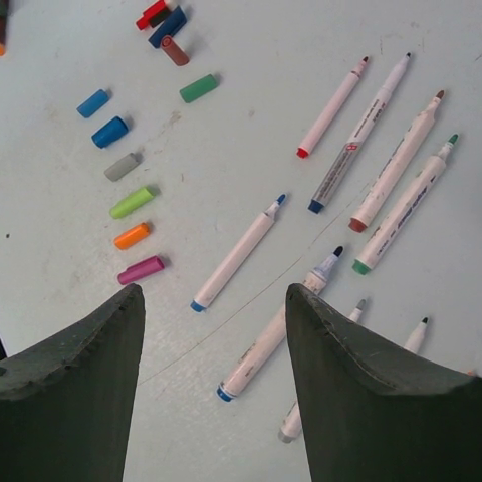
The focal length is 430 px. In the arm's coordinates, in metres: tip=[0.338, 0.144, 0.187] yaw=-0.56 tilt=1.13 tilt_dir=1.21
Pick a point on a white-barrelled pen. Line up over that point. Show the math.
White-barrelled pen: pixel (263, 221)
Spot straight below the gripper: (310, 312)
Gap right in the image: about -0.030 m
Gap up in the image: about 0.067 m
Image right, in the arm's axes = (cos(yaw), sin(yaw)) = (cos(-0.56), sin(-0.56)) = (0.847, -0.531)
Image up, in the arm's axes = (-sin(yaw), cos(yaw)) = (0.531, 0.847)
Move = gap right * image right + gap up * image up = -0.030 * (0.847, -0.531) + 0.067 * (0.531, 0.847) = (0.010, 0.073) m
Target = tip + move = (0.338, 0.144) + (0.010, 0.073) = (0.348, 0.217) m
Length of the move = sqrt(0.010^2 + 0.073^2) = 0.074 m
Lined up before the move (within 0.02 m)? 0.074 >= 0.02, so no
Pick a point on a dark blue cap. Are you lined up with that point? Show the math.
Dark blue cap: pixel (112, 131)
Spot straight below the gripper: (310, 312)
Gap right in the image: about -0.165 m
Gap up in the image: about 0.164 m
Image right, in the arm's axes = (cos(yaw), sin(yaw)) = (cos(-0.56), sin(-0.56)) = (0.847, -0.531)
Image up, in the arm's axes = (-sin(yaw), cos(yaw)) = (0.531, 0.847)
Move = gap right * image right + gap up * image up = -0.165 * (0.847, -0.531) + 0.164 * (0.531, 0.847) = (-0.053, 0.227) m
Target = tip + move = (0.338, 0.144) + (-0.053, 0.227) = (0.285, 0.371) m
Length of the move = sqrt((-0.053)^2 + 0.227^2) = 0.233 m
Lined up (within 0.02 m)? 0.233 >= 0.02, so no
